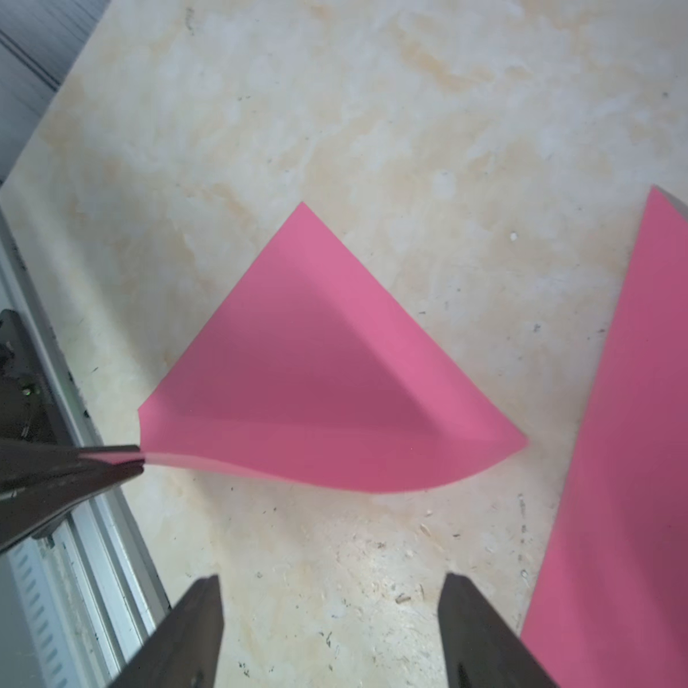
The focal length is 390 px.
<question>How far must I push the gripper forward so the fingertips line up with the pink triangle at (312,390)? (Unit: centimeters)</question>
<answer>14</answer>
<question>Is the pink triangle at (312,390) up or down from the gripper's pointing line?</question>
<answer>down</answer>
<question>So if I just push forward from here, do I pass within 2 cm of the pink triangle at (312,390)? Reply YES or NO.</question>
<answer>NO</answer>
